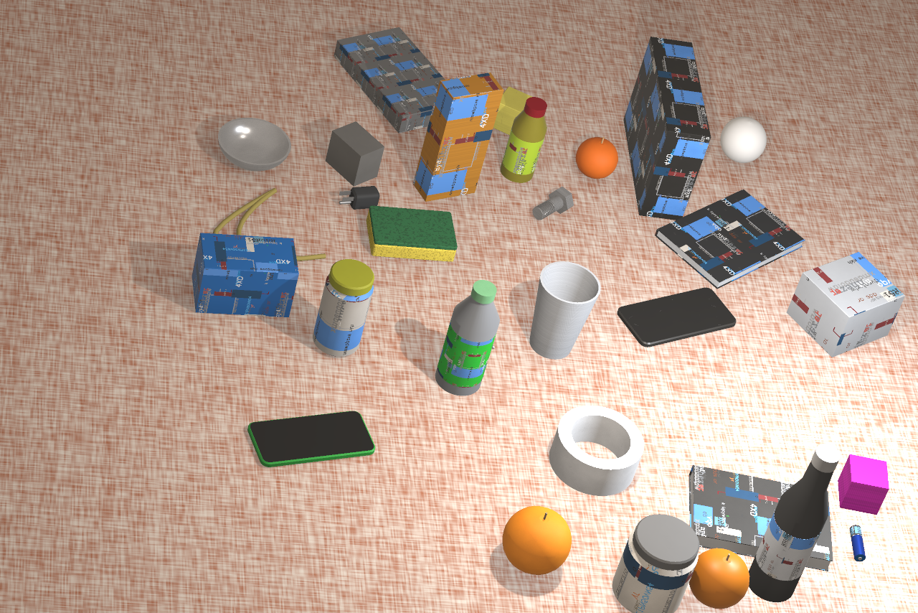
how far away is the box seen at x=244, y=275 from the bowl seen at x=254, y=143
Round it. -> 0.4 m
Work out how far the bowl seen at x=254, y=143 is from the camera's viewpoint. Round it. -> 3.5 m
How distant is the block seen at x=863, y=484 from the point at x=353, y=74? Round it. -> 1.0 m
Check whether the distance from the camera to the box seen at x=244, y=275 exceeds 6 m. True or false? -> False
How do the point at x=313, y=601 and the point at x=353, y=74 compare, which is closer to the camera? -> The point at x=313, y=601
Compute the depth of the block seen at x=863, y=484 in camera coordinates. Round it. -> 3.2 m
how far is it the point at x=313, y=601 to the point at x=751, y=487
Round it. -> 0.6 m
